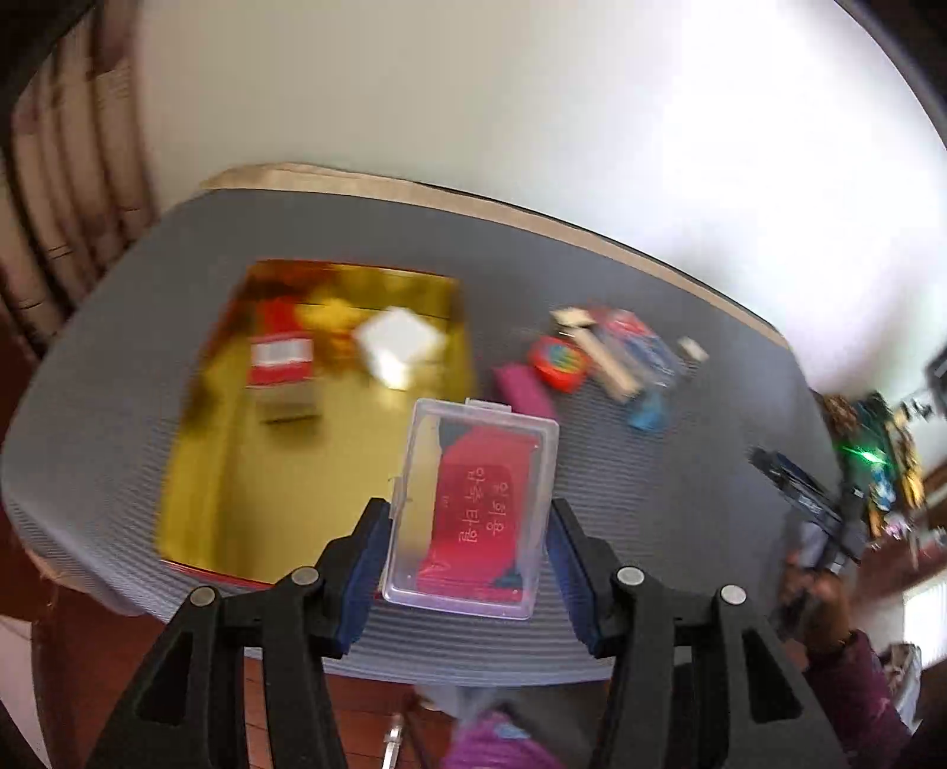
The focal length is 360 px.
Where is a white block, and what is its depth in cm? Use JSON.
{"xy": [400, 341], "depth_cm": 27.1}
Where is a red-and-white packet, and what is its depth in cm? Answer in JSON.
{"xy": [282, 358], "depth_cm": 21.8}
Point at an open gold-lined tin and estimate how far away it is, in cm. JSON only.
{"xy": [225, 450], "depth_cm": 22.0}
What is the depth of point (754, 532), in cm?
29.5
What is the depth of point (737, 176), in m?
0.383
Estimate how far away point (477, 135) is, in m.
0.436
